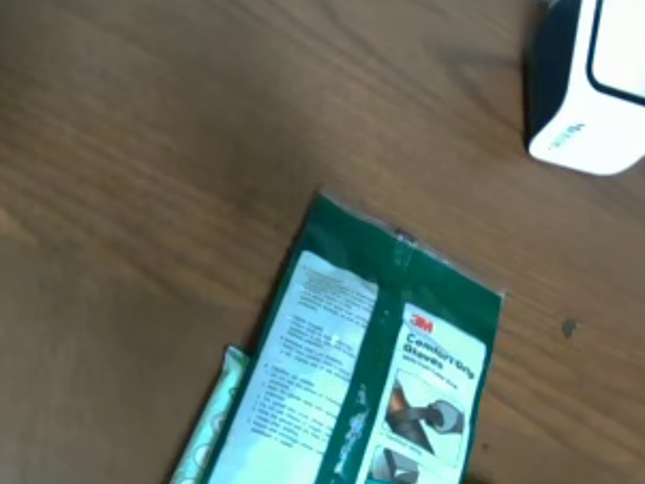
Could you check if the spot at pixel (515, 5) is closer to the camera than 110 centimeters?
Yes.
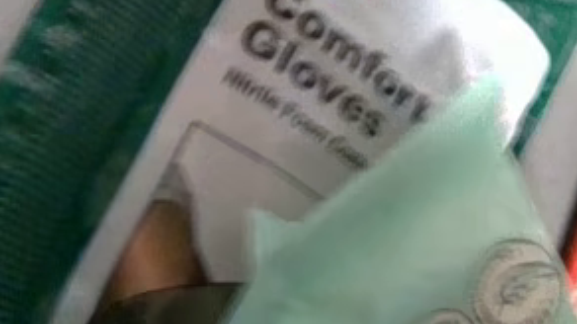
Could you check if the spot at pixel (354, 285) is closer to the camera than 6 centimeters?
No.
